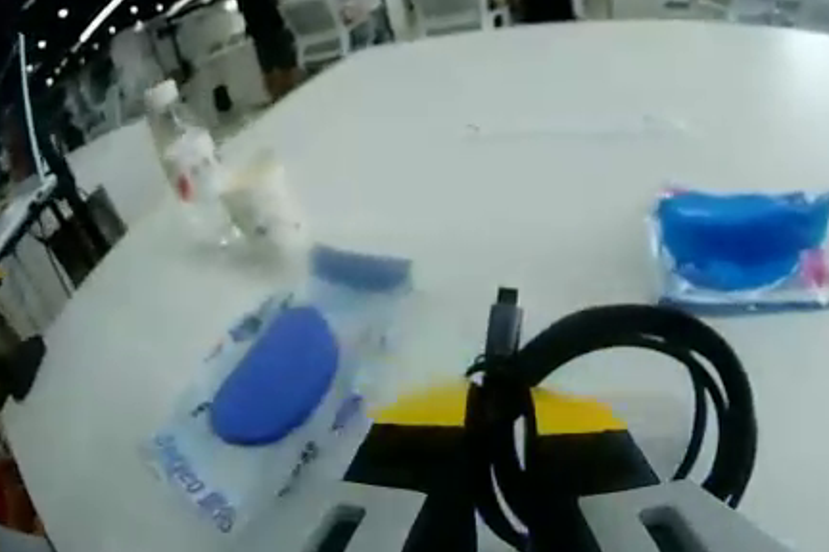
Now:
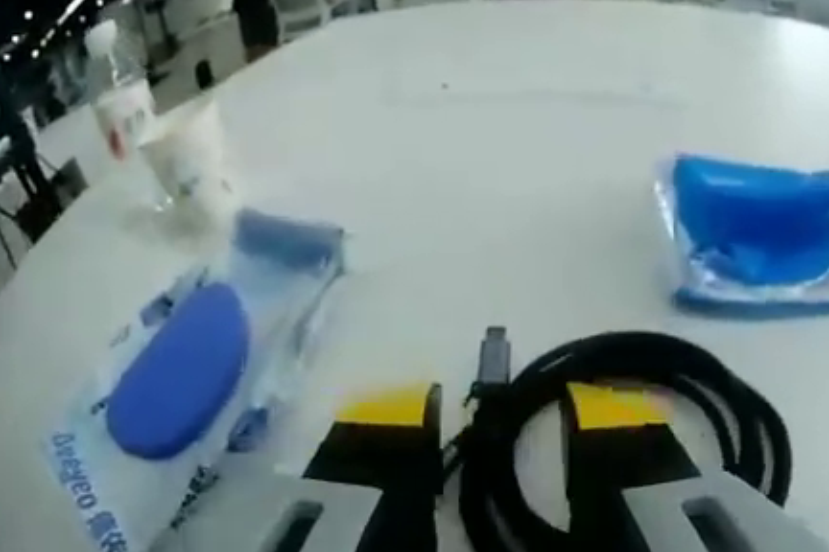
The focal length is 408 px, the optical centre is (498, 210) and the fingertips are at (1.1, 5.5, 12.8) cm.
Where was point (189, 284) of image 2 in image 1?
[274, 307]
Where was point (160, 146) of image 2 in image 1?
[238, 196]
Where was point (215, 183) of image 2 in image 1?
[288, 224]
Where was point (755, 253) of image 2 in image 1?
[725, 266]
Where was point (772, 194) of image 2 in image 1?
[737, 220]
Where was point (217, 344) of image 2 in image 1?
[310, 352]
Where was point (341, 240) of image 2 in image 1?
[409, 268]
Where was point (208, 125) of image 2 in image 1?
[277, 177]
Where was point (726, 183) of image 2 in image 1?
[698, 213]
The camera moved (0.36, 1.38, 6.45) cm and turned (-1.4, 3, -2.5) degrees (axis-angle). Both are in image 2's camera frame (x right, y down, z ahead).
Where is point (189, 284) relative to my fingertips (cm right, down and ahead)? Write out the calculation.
In image 1: (274, 307)
Lens distortion: too large to triangulate
Depth ≈ 18.7 cm
Right of the camera ≈ -18.3 cm
Down from the camera ≈ 4.4 cm
From the fingertips = (right, down, depth) − fingertips = (-18.3, 4.4, 18.7) − (1.1, 5.5, 12.8) = (-19.4, -1.1, 5.9) cm
Between the fingers? no
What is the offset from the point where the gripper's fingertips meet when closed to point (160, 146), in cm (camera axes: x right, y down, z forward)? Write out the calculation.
In image 1: (238, 196)
Lens distortion: too large to triangulate
Depth ≈ 19.4 cm
Right of the camera ≈ -21.9 cm
Down from the camera ≈ -4.1 cm
From the fingertips = (right, down, depth) − fingertips = (-21.9, -4.1, 19.4) − (1.1, 5.5, 12.8) = (-23.0, -9.6, 6.6) cm
Between the fingers? no
